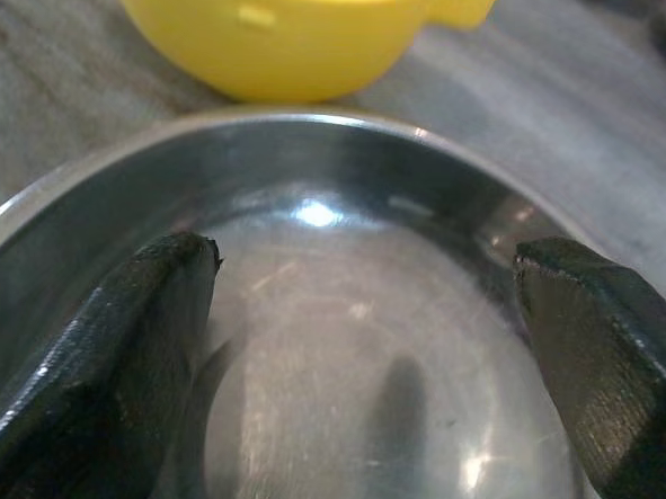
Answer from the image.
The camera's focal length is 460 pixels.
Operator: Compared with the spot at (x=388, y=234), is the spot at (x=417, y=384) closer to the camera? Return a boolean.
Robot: True
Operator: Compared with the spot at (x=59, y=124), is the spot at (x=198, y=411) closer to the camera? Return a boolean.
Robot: True
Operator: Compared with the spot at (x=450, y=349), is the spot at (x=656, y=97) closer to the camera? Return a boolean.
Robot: False
